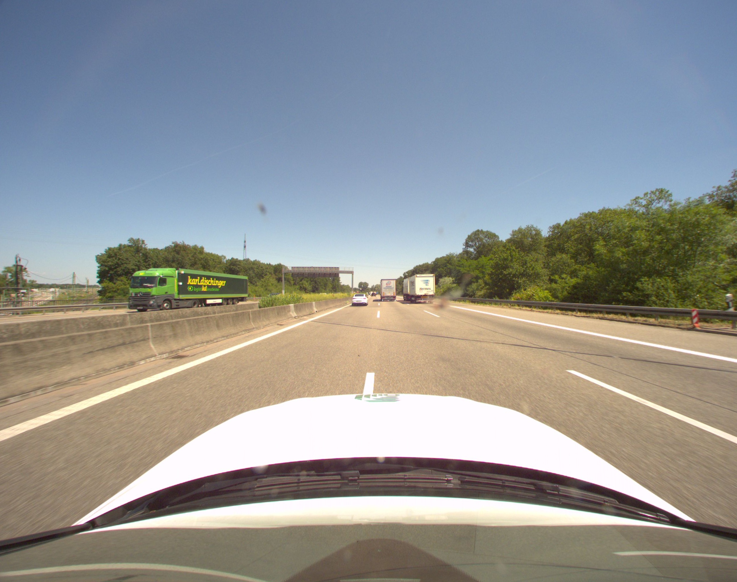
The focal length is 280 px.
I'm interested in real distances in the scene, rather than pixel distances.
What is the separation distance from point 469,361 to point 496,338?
335 cm

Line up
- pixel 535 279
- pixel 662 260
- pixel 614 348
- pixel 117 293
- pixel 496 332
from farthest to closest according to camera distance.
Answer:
pixel 117 293 → pixel 535 279 → pixel 662 260 → pixel 496 332 → pixel 614 348

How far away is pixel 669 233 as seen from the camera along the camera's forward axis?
50.2 feet

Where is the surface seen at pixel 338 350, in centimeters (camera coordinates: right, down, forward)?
(-90, 157, 714)

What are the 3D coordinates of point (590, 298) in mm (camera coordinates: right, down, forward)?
(14235, 608, 18096)

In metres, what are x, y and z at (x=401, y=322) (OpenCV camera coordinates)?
(1.40, 1.63, 13.57)

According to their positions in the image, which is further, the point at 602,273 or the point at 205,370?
the point at 602,273

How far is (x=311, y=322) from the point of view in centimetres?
1405

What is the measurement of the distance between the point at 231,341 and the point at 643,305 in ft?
64.9

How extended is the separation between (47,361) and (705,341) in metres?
14.9

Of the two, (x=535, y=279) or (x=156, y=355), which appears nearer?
(x=156, y=355)

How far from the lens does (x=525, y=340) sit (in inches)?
328

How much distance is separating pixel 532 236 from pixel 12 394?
8684 centimetres

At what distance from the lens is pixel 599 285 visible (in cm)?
1744

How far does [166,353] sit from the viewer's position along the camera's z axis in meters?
6.77

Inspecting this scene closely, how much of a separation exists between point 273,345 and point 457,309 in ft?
58.8

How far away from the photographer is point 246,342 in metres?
8.67

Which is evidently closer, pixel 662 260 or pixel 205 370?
pixel 205 370

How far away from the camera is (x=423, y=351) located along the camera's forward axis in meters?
7.01

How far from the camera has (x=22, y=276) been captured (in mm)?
25402

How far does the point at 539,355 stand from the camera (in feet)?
20.6

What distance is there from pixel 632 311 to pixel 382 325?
14035mm

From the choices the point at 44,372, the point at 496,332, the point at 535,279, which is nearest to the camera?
the point at 44,372
